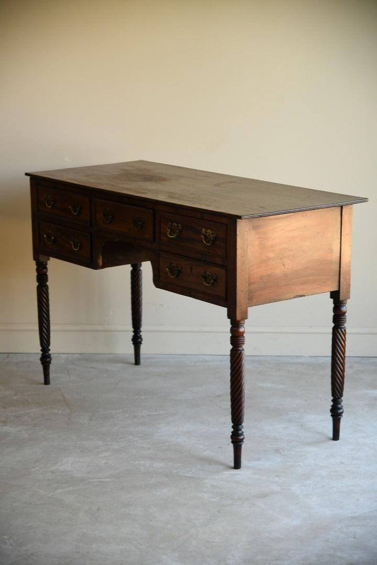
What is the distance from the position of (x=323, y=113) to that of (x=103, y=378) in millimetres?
1812

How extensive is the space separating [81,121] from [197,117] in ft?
2.05

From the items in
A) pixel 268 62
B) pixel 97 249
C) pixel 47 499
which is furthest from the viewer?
pixel 268 62

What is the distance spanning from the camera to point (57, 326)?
4676mm

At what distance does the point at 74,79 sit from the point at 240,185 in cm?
144

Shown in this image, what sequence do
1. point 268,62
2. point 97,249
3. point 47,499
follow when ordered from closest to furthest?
point 47,499, point 97,249, point 268,62

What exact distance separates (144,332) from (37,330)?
1.99ft

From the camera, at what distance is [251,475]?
123 inches

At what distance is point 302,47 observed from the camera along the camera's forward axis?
4.31 m

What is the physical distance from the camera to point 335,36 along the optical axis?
4289 millimetres

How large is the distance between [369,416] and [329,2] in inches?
83.1

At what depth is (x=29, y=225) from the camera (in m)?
4.60

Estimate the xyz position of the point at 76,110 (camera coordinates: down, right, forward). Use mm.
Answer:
(-930, -607, 4477)

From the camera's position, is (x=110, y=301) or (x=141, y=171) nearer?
(x=141, y=171)

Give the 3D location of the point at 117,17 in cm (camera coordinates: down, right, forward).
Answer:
(-139, -38, 435)

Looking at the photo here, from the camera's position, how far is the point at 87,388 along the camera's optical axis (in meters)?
4.11

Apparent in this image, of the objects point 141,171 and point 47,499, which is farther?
point 141,171

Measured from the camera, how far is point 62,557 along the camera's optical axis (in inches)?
101

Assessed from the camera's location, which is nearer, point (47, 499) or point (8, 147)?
point (47, 499)

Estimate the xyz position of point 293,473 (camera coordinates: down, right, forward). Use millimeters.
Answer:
(727, 399, 3145)

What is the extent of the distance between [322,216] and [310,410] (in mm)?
1087

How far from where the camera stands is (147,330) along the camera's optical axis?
4.64 meters

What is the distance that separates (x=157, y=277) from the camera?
3.25 m
